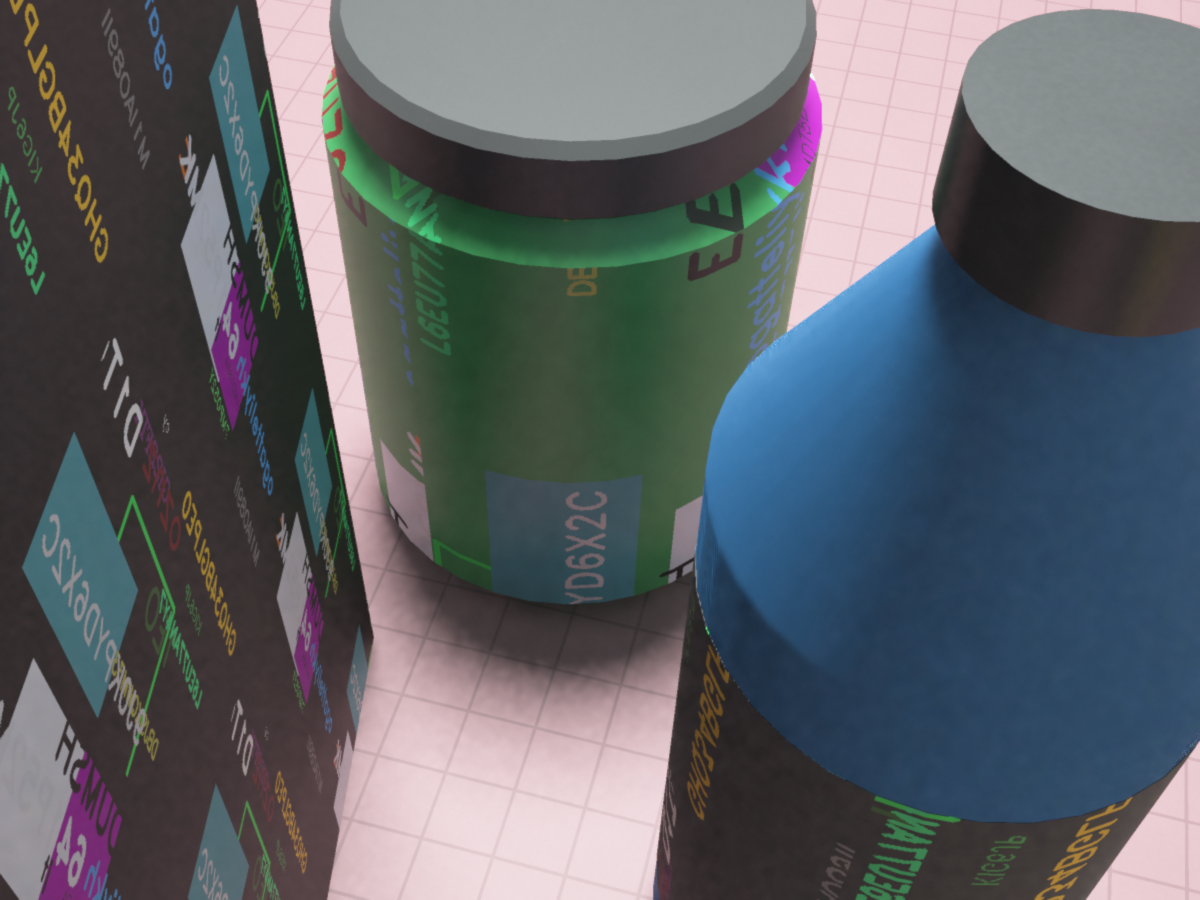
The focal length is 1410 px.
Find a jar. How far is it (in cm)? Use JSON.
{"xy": [564, 264], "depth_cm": 21.8}
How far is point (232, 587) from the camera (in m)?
0.179
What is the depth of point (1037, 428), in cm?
13.0
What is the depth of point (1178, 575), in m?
0.137
